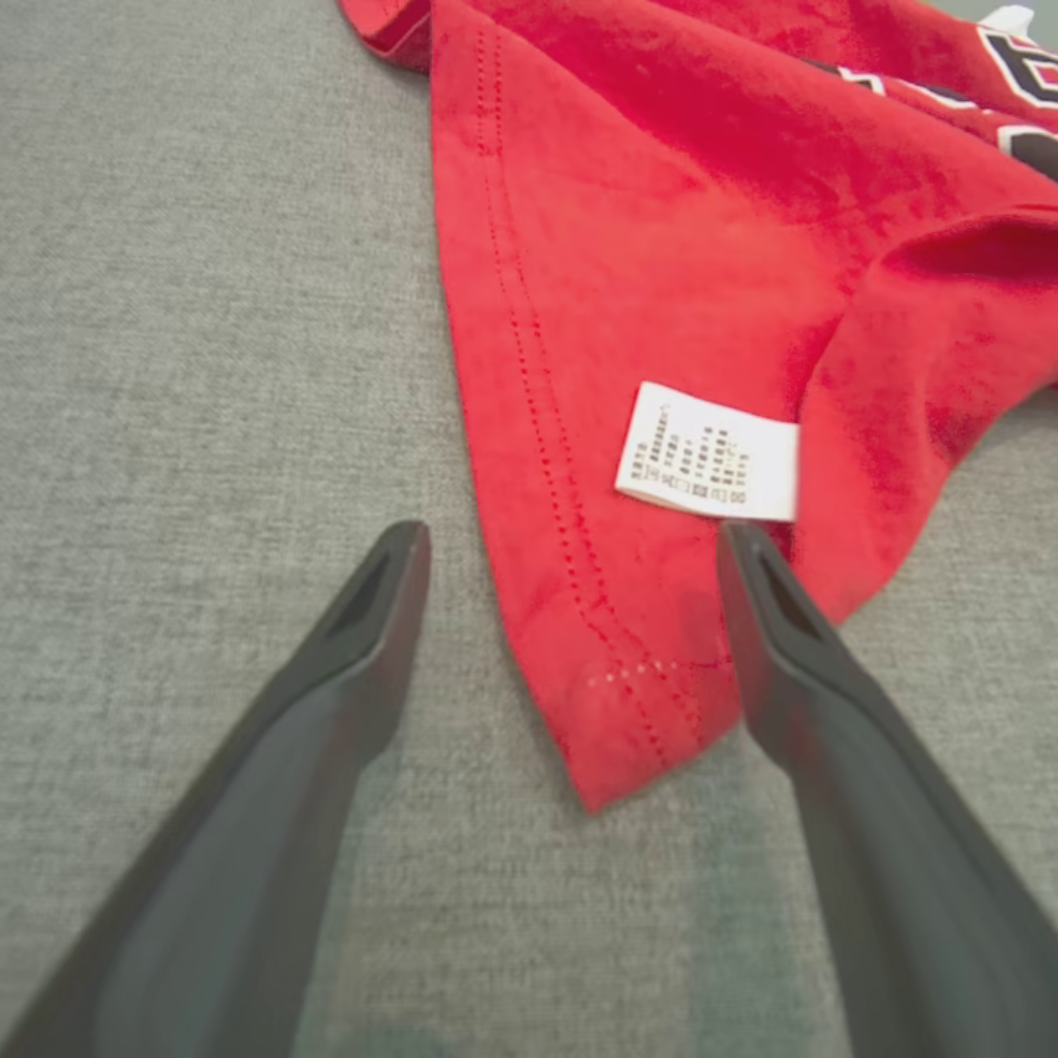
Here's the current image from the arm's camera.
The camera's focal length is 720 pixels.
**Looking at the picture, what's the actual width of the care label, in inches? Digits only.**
1.2

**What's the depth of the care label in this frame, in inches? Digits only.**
5.1

